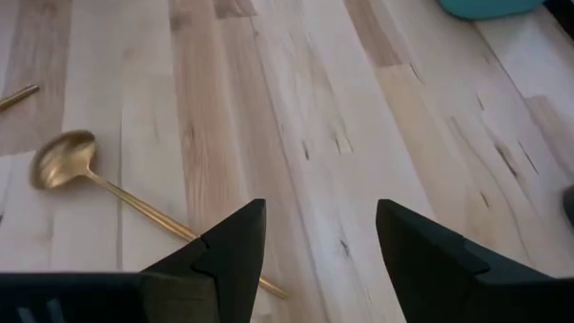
Q: What is the distance between the camera and the surface at x=416, y=131?
A: 135 millimeters
B: 37 millimeters
C: 256 millimeters
D: 71 millimeters
A: C
Q: What is the distance between the camera and the surface at x=297, y=173?
A: 235 millimeters
B: 138 millimeters
C: 399 millimeters
D: 82 millimeters
A: A
Q: What is the distance between the camera and the surface at x=495, y=262?
A: 63 millimeters
B: 278 millimeters
C: 132 millimeters
A: A
